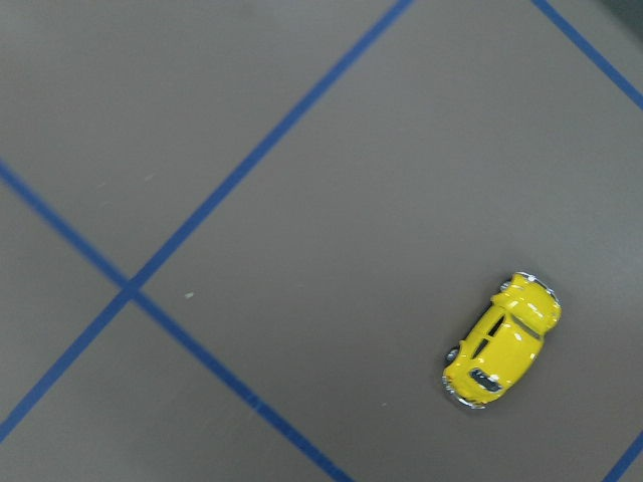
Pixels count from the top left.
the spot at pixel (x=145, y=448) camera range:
0.365 m.
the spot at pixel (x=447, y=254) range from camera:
0.387 m.
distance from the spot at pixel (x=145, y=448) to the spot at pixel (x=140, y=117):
0.261 m.
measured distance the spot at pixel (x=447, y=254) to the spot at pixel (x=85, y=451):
0.327 m.
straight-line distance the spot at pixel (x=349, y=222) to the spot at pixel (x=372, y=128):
0.080 m.
